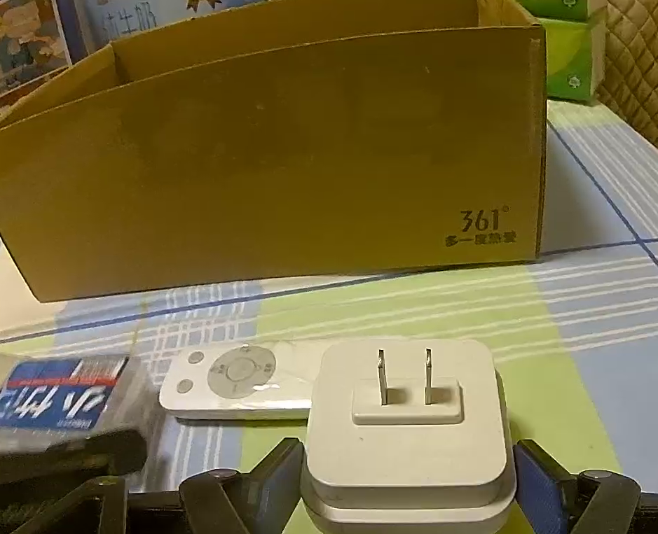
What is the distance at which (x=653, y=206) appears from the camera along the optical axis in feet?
0.956

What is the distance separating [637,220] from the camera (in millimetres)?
281

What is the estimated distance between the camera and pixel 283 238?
0.277m

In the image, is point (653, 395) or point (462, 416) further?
point (653, 395)

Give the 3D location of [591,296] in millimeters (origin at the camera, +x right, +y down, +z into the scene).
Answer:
(130, 13, 238)

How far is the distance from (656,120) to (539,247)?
50.6 cm

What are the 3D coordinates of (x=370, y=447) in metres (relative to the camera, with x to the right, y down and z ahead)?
(0.009, 0.043, 0.120)

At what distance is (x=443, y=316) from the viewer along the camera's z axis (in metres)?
0.247

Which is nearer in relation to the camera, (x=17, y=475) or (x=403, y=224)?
(x=17, y=475)

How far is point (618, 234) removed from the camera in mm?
273

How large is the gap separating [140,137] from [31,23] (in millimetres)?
338

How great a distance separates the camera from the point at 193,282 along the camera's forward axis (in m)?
0.304

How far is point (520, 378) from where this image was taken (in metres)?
0.207

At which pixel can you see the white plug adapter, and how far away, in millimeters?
[407, 436], 121 millimeters

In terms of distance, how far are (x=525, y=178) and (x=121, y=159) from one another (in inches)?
7.94

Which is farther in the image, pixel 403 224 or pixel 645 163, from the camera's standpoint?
pixel 645 163

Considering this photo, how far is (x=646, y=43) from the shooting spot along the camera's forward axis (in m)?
0.536

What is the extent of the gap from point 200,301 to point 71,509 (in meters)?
0.221
